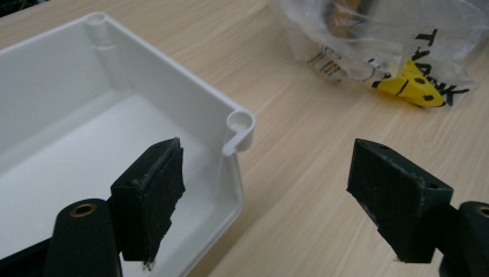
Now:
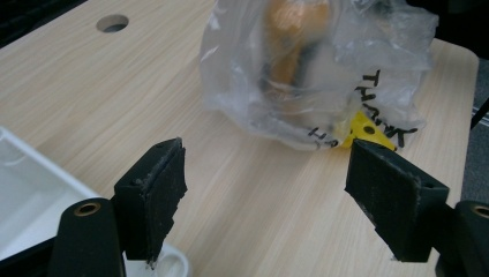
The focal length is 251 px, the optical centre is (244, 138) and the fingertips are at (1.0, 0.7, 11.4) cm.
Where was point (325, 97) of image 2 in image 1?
[386, 32]
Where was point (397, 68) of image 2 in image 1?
[455, 29]
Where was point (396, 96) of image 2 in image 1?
[451, 51]
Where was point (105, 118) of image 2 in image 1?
[171, 46]
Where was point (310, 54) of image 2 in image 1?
out of view
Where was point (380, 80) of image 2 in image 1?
[435, 40]
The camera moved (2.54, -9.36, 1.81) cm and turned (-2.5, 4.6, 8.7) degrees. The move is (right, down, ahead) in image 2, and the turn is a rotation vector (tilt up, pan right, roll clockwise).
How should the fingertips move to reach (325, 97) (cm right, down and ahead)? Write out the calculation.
Match in image 1: (386, 32)
Lens distortion: small
Without the rotation = (386, 32) rotated by (2.5, -4.6, -8.7) degrees = (345, 5)
Shift in y = 5 - 97 = -92 px
Pixels from centre = 5 - 138 = -133 px
Depth = (focal length * move down - pixels from centre * move ahead) / shift = (251 * (-9.36) - (-133) * 1.81) / (-92) = (-2349.36 - (-240.73)) / (-92) = -2108.63 / (-92) = 22.9 cm
Right of the camera = (x - centre x) * depth / focal length = (325 - 244) * 22.9 / 251 = 7.4 cm
Down from the camera = (y - centre y) * depth / focal length = (97 - 138) * 22.9 / 251 = -3.7 cm
From the fingertips = (right, down, depth) - fingertips = (7.4, -3.7, 22.9) - (1.0, 0.7, 11.4) = (6.4, -4.4, 11.5) cm
Between the fingers? no
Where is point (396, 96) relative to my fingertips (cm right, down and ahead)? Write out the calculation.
Match in image 1: (451, 51)
Lens distortion: small
Without the rotation = (451, 51) rotated by (2.5, -4.6, -8.7) degrees = (407, 16)
Shift in y = 16 - 96 = -80 px
Pixels from centre = 16 - 138 = -122 px
Depth = (focal length * move down - pixels from centre * move ahead) / shift = (251 * (-9.36) - (-122) * 1.81) / (-80) = (-2349.36 - (-220.82)) / (-80) = -2128.54 / (-80) = 26.6 cm
Right of the camera = (x - centre x) * depth / focal length = (396 - 244) * 26.6 / 251 = 16.1 cm
Down from the camera = (y - centre y) * depth / focal length = (96 - 138) * 26.6 / 251 = -4.5 cm
From the fingertips = (right, down, depth) - fingertips = (16.1, -4.5, 26.6) - (1.0, 0.7, 11.4) = (15.1, -5.2, 15.2) cm
Between the fingers? no
